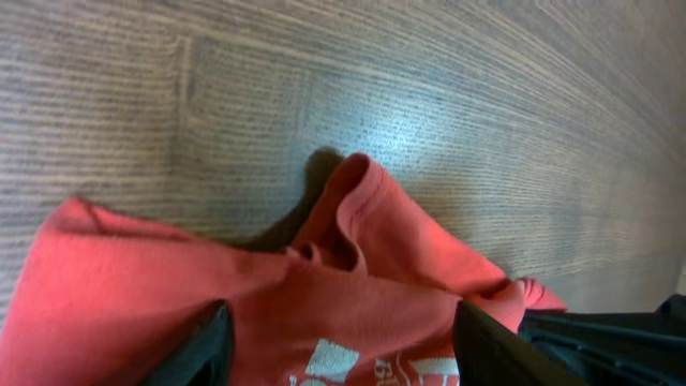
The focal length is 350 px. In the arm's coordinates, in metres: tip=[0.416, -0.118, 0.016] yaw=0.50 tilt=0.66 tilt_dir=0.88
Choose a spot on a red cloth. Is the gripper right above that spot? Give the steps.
Red cloth: pixel (341, 301)
Going straight down, the gripper lands at: (321, 302)
Error right in the image: about 0.006 m
Error up in the image: about -0.001 m
Image right, in the arm's axes = (cos(yaw), sin(yaw)) = (cos(0.50), sin(0.50)) = (0.878, 0.479)
Image up, in the arm's axes = (-sin(yaw), cos(yaw)) = (-0.479, 0.878)
Move = error right * image right + error up * image up = 0.006 * (0.878, 0.479) + (-0.001) * (-0.479, 0.878) = (0.006, 0.002) m
New position = tip + move = (0.416, -0.118) + (0.006, 0.002) = (0.422, -0.116) m
Length of the move = sqrt(0.006^2 + 0.002^2) = 0.006 m
Lined up (within 0.02 m)? 0.006 < 0.02, so yes
